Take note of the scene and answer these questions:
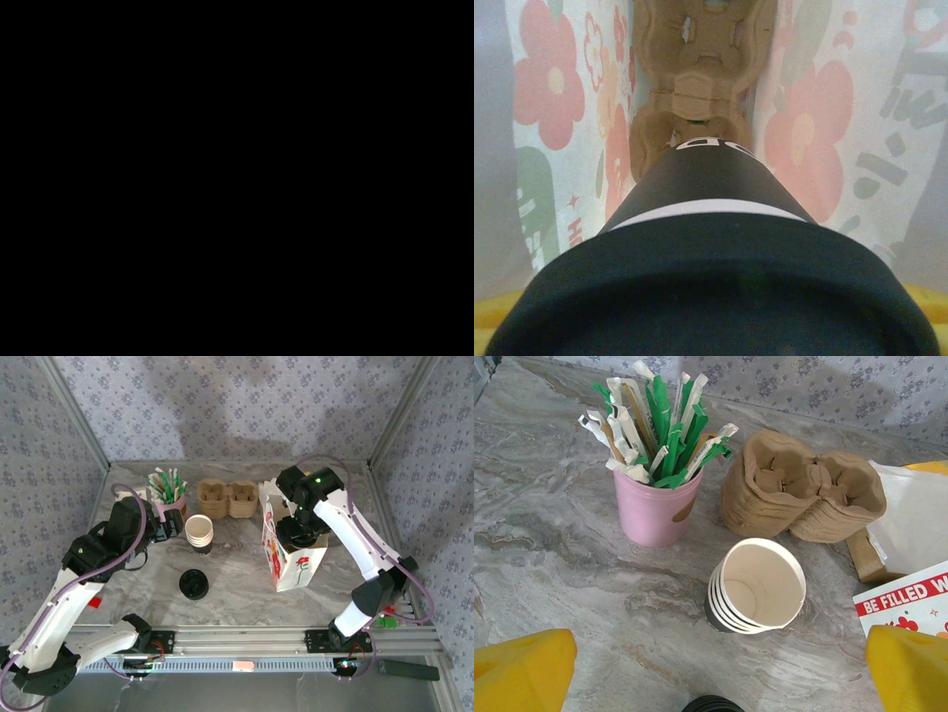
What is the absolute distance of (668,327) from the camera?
4.2cm

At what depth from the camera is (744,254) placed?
0.143 ft

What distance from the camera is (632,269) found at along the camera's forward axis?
0.043 metres
